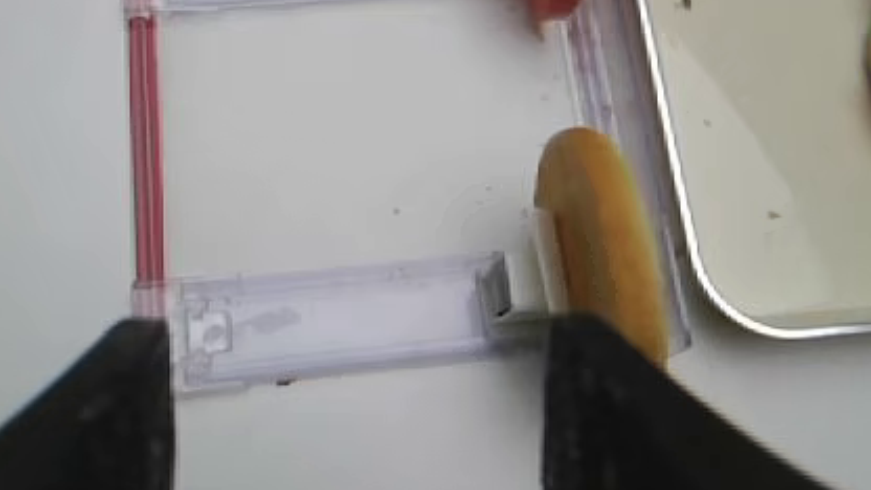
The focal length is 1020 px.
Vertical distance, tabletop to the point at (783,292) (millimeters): 0
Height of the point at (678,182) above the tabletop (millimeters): 15
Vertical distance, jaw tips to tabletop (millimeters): 234
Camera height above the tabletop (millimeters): 357
